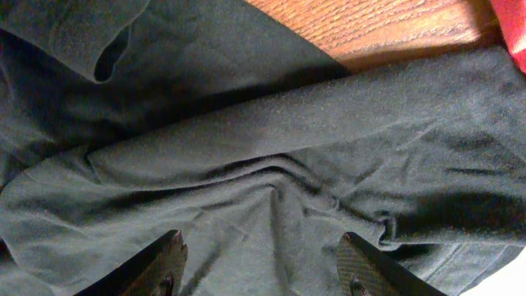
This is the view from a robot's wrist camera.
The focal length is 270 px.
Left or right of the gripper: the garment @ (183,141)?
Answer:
Hmm, left.
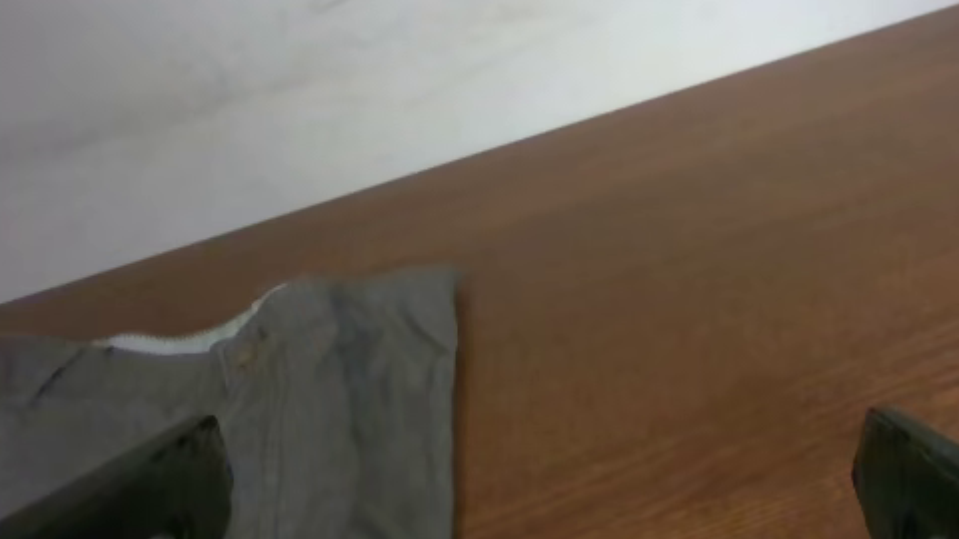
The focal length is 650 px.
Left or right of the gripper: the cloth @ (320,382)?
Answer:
Hmm, left.
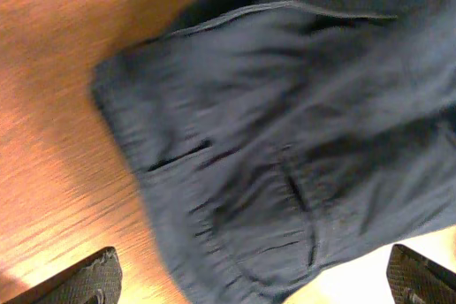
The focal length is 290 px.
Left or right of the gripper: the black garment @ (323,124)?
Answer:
Hmm, right.
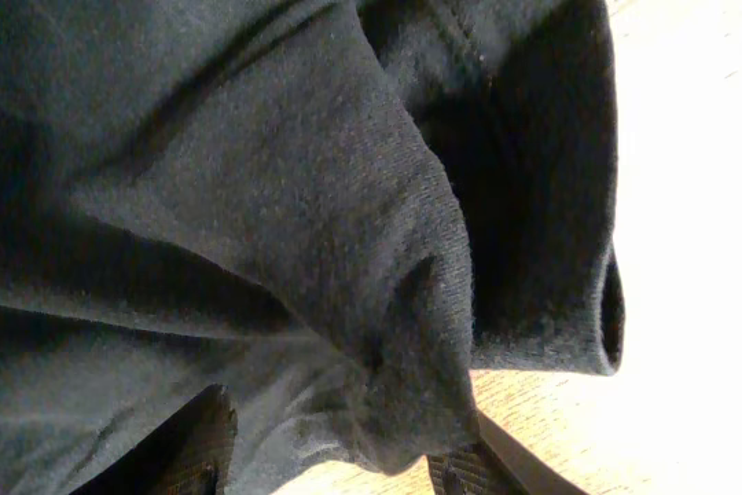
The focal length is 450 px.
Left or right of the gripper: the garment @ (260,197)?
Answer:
Hmm, left.
